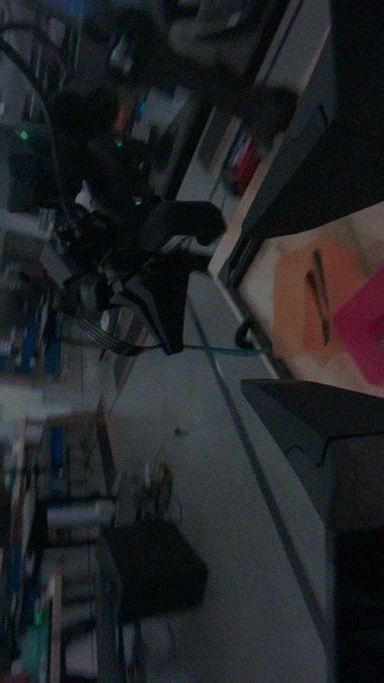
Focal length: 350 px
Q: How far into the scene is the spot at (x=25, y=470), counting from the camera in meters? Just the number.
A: 3.03
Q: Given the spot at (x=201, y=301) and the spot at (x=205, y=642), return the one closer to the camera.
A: spot at (x=205, y=642)
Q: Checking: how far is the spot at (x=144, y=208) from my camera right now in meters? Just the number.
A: 0.30
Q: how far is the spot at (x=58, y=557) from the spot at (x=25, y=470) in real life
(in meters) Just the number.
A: 0.81
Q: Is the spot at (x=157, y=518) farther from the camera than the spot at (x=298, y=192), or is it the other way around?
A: spot at (x=157, y=518)
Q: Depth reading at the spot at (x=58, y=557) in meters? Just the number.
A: 3.00
